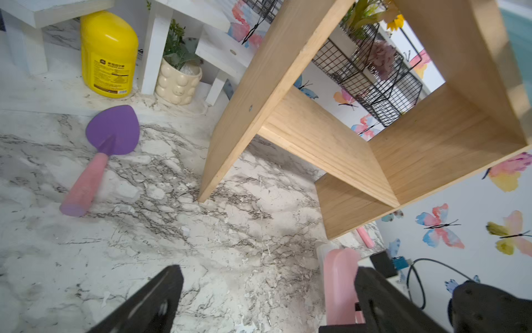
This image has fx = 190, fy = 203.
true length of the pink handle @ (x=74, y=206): 3.9 in
